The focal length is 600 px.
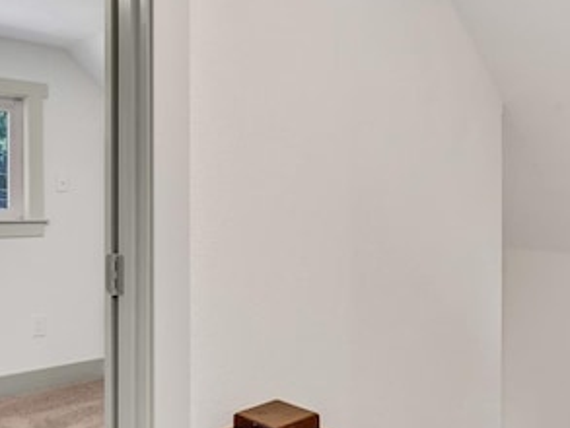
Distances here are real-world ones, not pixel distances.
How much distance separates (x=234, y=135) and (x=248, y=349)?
48cm

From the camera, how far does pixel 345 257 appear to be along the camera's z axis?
1.64m

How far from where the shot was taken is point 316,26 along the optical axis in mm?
1547

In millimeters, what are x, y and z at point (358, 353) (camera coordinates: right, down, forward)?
(199, 388, 1690)

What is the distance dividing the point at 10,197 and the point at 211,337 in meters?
3.01

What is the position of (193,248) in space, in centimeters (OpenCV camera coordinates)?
(-19, 7, 124)

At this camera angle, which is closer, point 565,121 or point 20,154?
point 565,121

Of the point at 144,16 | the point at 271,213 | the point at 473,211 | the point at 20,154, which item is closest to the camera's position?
the point at 144,16

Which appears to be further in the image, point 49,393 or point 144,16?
point 49,393

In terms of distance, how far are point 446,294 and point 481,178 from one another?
1.54 feet

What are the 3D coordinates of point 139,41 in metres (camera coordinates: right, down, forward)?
(-0.29, -0.33, 1.17)

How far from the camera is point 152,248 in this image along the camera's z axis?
3.78 feet

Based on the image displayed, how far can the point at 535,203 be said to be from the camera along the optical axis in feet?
9.14

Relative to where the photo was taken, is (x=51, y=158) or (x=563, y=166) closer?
(x=563, y=166)

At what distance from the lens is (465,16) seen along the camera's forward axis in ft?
7.03

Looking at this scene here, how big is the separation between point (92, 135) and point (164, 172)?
3128 mm

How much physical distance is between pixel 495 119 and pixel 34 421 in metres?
2.83

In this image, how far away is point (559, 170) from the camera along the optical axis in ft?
8.42

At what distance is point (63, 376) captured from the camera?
393cm

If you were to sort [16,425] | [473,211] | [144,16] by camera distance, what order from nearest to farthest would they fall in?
[144,16], [473,211], [16,425]

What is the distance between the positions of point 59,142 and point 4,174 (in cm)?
40

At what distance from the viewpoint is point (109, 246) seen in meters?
1.23

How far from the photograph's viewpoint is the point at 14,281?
3717 millimetres
